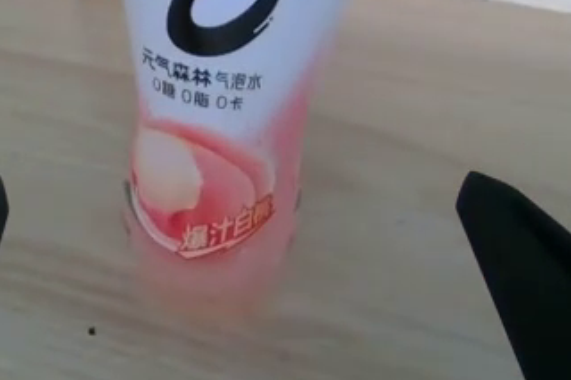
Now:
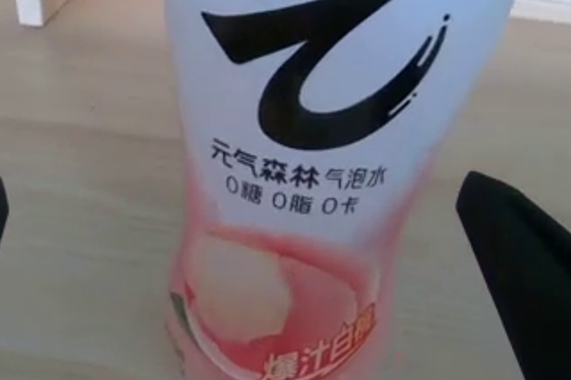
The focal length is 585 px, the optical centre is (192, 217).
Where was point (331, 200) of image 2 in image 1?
[222, 98]
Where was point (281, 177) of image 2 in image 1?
[185, 77]
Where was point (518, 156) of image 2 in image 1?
[471, 124]
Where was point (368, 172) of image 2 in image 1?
[246, 77]
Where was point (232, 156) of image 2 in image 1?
[155, 60]
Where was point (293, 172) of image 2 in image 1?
[193, 73]
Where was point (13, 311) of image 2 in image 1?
[11, 202]
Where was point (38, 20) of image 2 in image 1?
out of view
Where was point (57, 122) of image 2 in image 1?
[70, 61]
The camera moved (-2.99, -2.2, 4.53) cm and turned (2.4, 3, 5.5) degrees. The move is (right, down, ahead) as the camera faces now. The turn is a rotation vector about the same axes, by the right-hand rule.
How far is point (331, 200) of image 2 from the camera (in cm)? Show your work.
Match in image 1: (222, 98)
Lens distortion: small
Corrected for the turn = (222, 98) rotated by (-2.4, -3, -5.5) degrees = (181, 123)
Disparity in x = 181 − 331 = -150 px
Pixels from centre = 181 − 192 = -11 px
Depth = (focal length × move right − pixels from centre × move ahead) ÷ disparity = (585 × (-2.99) − (-11) × 4.53) ÷ (-150) = (-1749.15 − (-49.83)) ÷ (-150) = -1699.32 ÷ (-150) = 11.3 cm
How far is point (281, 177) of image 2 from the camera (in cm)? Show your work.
Match in image 1: (185, 77)
Lens distortion: small
Corrected for the turn = (185, 77) rotated by (-2.4, -3, -5.5) degrees = (142, 105)
Disparity in x = 142 − 281 = -139 px
Pixels from centre = 142 − 192 = -50 px
Depth = (focal length × move right − pixels from centre × move ahead) ÷ disparity = (585 × (-2.99) − (-50) × 4.53) ÷ (-139) = (-1749.15 − (-226.5)) ÷ (-139) = -1522.65 ÷ (-139) = 11.0 cm
